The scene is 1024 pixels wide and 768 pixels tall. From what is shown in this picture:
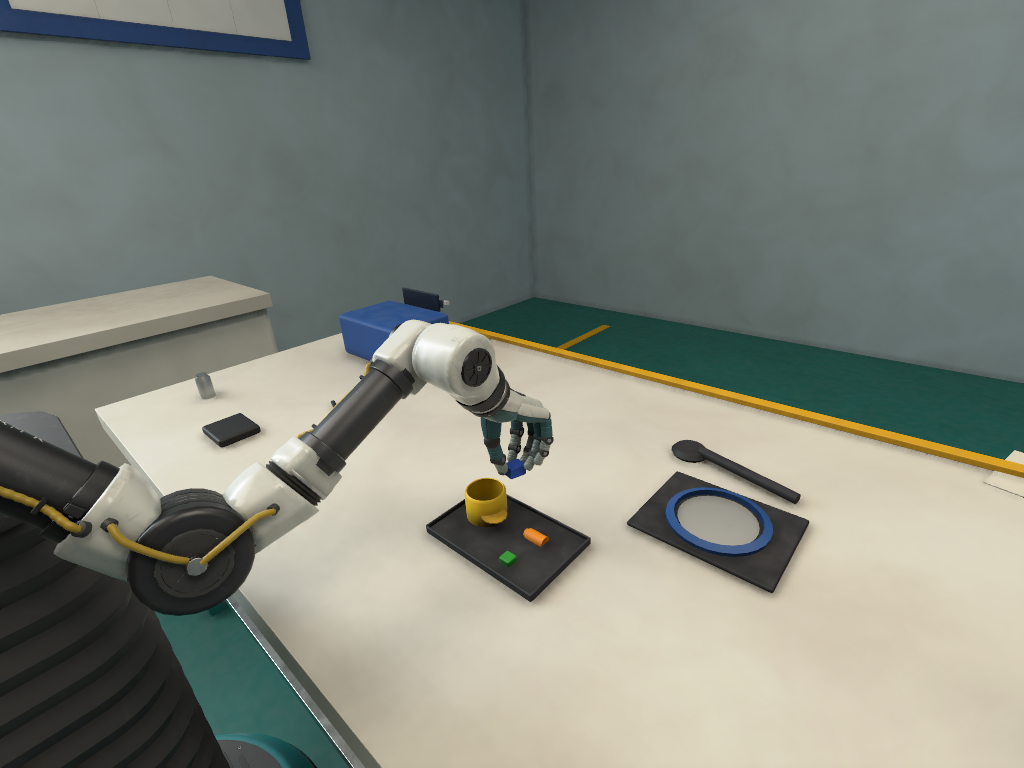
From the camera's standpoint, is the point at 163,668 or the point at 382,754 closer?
the point at 382,754

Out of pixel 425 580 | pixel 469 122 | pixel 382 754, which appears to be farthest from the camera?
pixel 469 122

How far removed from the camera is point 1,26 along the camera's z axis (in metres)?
2.044

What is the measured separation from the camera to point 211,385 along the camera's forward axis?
1.330 metres

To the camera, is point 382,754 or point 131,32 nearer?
point 382,754

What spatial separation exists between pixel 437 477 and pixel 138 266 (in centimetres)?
257.2

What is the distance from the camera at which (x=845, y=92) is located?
2915mm

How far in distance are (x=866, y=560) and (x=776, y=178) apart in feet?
10.798

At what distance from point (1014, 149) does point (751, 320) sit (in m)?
1.582

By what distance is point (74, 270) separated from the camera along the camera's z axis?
241.8 cm

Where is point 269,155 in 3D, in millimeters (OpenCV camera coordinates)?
(-1426, -1344, 2934)

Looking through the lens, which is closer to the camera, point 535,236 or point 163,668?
point 163,668

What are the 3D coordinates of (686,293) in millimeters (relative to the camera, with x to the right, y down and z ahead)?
(1394, -723, 3983)

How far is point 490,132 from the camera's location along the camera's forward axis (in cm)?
413.1

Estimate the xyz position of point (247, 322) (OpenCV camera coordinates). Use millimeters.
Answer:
(-1148, -267, 2164)

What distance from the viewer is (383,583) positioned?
2.351 feet

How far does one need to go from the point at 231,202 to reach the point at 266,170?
0.287 meters

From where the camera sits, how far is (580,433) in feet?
3.504

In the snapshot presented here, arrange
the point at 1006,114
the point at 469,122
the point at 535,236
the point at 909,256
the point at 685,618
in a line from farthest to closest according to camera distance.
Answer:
the point at 535,236 > the point at 469,122 > the point at 909,256 > the point at 1006,114 > the point at 685,618

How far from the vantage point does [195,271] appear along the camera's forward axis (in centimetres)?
279.8

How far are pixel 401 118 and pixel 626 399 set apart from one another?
3.167m

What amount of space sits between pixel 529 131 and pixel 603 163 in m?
0.827

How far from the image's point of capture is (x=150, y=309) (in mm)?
2002
